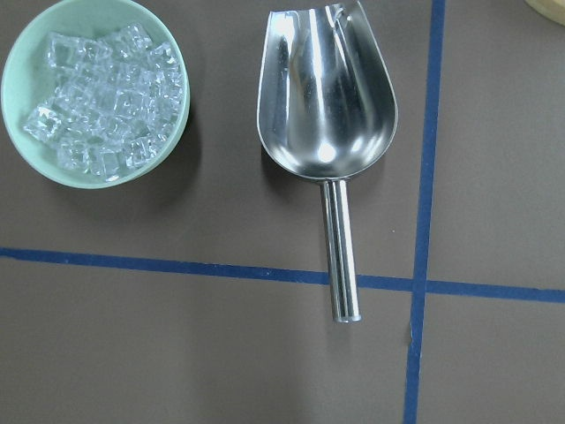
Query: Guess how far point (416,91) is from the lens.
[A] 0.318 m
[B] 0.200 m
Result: A
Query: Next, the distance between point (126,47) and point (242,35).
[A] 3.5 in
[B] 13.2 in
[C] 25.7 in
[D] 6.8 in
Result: A
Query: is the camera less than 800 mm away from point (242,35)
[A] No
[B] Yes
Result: B
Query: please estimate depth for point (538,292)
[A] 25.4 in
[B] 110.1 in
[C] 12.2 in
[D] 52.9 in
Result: C
